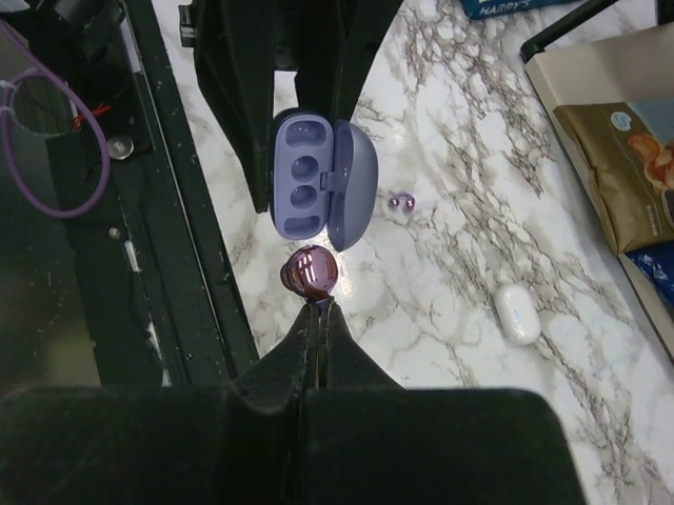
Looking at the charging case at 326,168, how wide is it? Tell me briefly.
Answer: Maybe 1.8 inches.
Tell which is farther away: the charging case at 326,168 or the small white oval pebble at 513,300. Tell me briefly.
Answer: That's the small white oval pebble.
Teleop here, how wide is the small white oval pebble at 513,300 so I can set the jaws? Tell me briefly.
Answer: About 1.6 inches, judging by the image.
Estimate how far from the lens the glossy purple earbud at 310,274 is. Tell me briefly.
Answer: 5.4 inches or so.
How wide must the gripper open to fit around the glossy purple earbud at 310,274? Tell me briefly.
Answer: Around 0.7 inches across.
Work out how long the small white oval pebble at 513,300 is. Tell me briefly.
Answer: I'd guess 2.6 inches.
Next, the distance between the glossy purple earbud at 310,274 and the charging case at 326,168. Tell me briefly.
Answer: Straight line: 2.9 inches.
